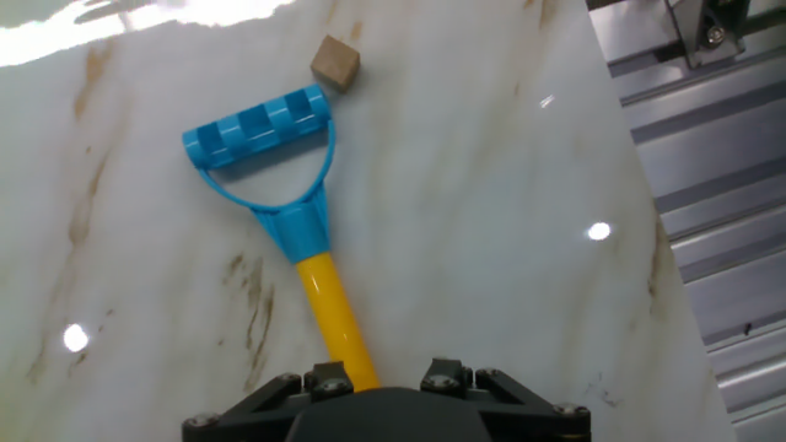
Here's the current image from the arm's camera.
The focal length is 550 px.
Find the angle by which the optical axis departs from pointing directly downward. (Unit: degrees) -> 2
